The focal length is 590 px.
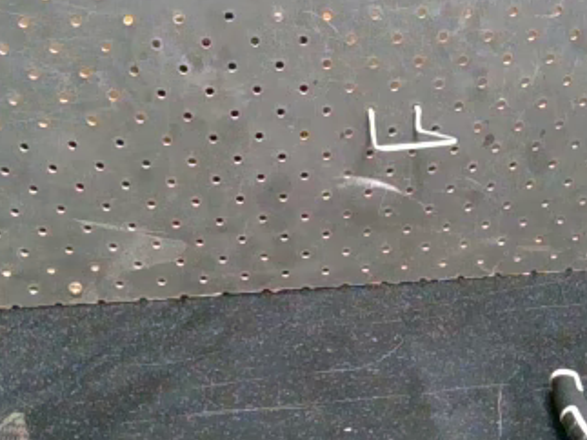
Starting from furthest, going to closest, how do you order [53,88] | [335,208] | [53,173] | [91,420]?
[335,208] > [53,173] > [53,88] > [91,420]

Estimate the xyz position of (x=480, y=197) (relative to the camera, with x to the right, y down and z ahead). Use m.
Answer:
(0.118, -0.014, 0.369)

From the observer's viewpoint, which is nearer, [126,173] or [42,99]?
[42,99]

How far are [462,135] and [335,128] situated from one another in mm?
77

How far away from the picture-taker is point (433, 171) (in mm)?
359

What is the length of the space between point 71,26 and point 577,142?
0.978ft

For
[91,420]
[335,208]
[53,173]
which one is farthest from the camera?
[335,208]

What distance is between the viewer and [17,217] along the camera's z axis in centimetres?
34.6

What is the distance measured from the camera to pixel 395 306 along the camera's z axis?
370 mm

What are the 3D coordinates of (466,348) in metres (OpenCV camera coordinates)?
(0.099, 0.074, 0.335)

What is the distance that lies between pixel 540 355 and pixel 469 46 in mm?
178

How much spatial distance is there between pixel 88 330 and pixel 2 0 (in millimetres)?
186

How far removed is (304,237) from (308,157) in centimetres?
5.3

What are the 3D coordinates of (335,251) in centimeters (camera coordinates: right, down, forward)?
(2.7, 2.0, 37.7)

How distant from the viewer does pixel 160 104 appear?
326mm

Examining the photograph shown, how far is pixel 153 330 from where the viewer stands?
35.3 cm

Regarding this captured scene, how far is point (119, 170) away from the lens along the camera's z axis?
1.116 ft

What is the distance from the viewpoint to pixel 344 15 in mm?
314

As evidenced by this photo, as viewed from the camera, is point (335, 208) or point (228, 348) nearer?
point (228, 348)

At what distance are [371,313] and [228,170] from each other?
12.4 centimetres

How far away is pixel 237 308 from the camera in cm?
37.1

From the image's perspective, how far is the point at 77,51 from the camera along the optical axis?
1.016 feet

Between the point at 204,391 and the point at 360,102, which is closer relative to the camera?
the point at 204,391
